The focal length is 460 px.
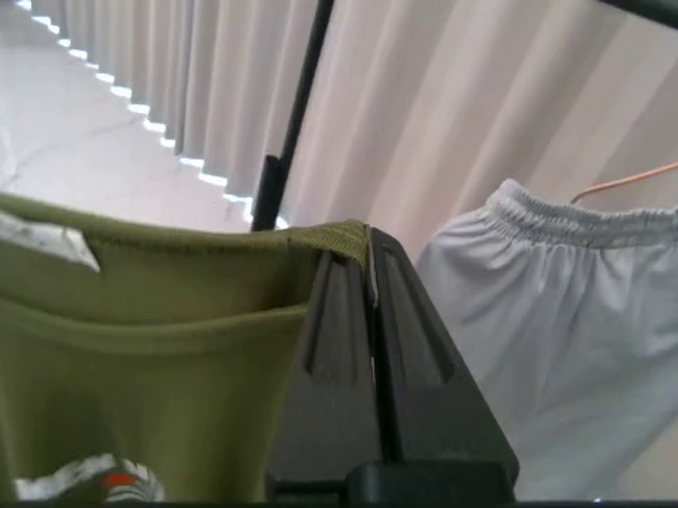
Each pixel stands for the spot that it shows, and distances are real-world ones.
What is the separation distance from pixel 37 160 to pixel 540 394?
6.443 feet

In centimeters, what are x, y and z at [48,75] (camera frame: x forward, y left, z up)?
(228.8, 150.1, 92.5)

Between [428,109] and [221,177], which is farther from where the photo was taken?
[221,177]

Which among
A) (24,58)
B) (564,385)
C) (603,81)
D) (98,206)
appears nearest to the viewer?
(564,385)

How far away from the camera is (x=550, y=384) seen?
514 mm

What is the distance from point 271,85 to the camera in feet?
5.437

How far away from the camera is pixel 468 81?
1176mm

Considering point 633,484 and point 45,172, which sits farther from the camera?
point 45,172

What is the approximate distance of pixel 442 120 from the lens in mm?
1262

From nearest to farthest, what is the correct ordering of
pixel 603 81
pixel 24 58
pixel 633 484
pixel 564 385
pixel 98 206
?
1. pixel 564 385
2. pixel 603 81
3. pixel 633 484
4. pixel 98 206
5. pixel 24 58

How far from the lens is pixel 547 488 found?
0.656 meters

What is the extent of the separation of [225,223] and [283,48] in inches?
26.47

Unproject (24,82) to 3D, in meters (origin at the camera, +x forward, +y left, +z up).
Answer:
(2.176, 1.550, 0.848)

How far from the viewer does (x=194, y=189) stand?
6.221ft

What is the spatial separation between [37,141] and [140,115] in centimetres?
51.5

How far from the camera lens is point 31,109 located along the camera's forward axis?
6.599ft

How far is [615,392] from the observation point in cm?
52.6

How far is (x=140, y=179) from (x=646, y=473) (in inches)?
76.58

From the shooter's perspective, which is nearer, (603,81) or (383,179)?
(603,81)

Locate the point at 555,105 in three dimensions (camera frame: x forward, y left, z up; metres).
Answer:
(1.061, -0.497, 0.342)

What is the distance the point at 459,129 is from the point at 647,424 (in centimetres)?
86.6

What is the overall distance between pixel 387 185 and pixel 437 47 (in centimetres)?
43.3

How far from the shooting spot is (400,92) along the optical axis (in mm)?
1326
